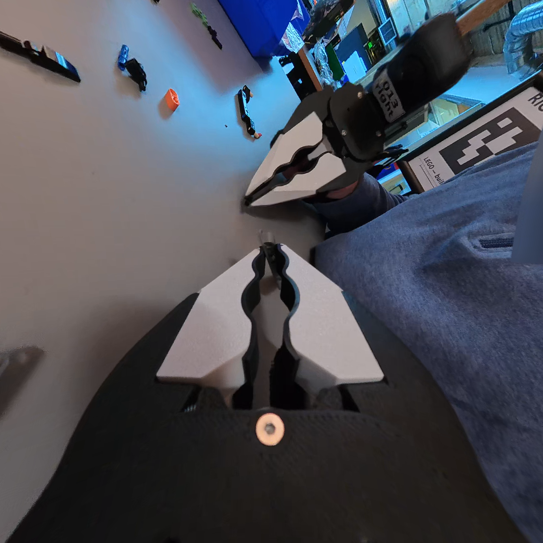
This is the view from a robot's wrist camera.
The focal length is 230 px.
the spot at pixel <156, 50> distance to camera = 20.8 cm
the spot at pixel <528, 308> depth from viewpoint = 15.8 cm
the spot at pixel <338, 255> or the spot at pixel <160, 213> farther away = The spot at pixel <338, 255>
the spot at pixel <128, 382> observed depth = 6.2 cm
